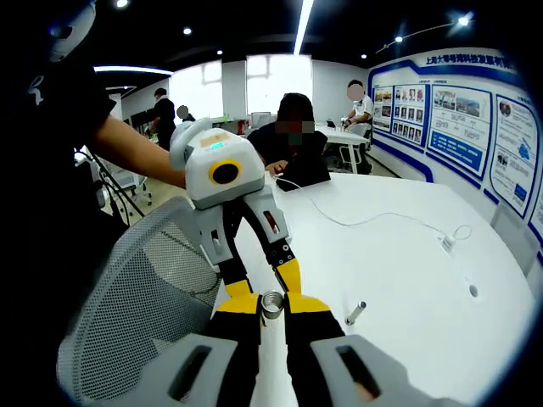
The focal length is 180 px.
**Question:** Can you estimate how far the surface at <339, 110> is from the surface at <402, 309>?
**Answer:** 4.72 m

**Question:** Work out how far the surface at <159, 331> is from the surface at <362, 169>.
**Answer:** 2.78 m

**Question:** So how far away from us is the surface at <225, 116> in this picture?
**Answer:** 3.99 m

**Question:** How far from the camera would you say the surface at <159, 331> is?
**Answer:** 0.19 m

